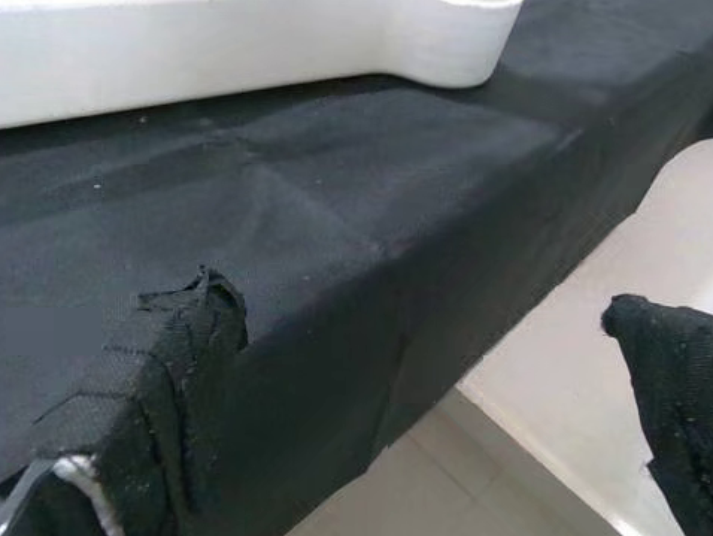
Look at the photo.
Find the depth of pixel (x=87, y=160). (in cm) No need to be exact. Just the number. 21
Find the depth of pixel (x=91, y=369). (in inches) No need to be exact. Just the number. 3
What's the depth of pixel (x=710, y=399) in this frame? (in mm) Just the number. 78
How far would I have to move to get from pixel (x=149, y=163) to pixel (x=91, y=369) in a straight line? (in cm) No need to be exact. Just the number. 15
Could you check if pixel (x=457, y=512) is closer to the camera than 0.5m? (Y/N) N
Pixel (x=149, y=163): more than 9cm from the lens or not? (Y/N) Y
